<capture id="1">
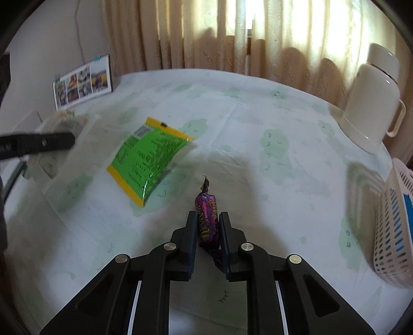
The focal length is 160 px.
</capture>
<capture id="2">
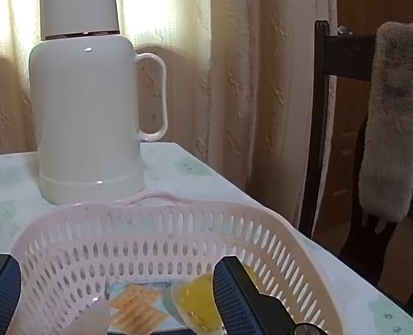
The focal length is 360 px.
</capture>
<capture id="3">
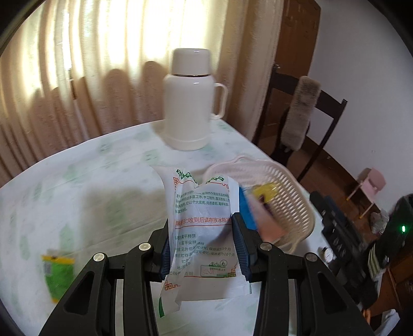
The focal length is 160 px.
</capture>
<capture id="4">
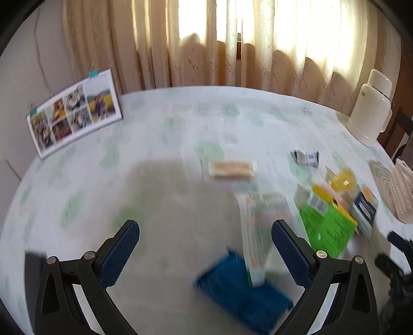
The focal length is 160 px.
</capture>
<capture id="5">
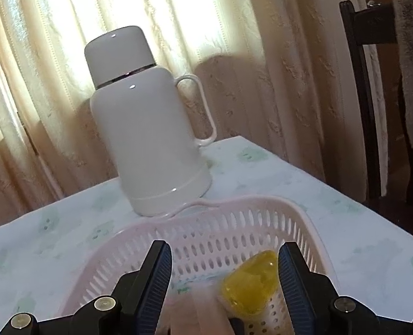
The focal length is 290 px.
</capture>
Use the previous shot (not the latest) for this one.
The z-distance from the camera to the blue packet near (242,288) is 10.7 centimetres.
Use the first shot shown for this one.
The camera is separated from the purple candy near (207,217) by 11.5 centimetres.
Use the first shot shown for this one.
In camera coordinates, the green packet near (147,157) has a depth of 15.3 centimetres.
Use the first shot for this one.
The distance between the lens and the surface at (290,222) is 12.9 centimetres.
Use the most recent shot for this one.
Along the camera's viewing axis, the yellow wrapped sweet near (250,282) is 18.2 centimetres out.
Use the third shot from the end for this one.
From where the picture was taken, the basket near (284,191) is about 27.0 centimetres away.
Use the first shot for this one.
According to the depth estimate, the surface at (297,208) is 13.8 centimetres from the camera.
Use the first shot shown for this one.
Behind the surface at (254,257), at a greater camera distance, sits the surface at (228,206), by 7.7 centimetres.
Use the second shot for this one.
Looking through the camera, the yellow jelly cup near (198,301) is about 20.5 centimetres away.
